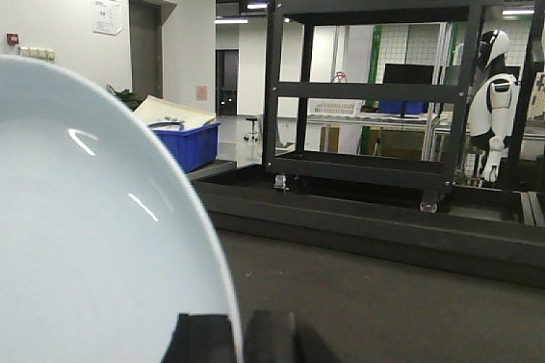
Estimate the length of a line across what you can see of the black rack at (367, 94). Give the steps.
True size ≈ 67.2 cm
Opposite edges: (266, 90), (467, 98)
Size in pixels = √((467 - 266)² + (98 - 90)²) = 201 px
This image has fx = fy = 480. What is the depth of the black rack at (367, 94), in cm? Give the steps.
Depth = focal length · true size / size in pixels = 480 · 67.2 / 201 = 160.5 cm
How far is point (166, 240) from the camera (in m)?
0.157
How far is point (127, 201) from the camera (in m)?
0.163
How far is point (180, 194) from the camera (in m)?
0.148
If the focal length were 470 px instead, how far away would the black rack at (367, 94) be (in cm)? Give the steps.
Depth = focal length · true size / size in pixels = 470 · 67.2 / 201 = 157.1 cm
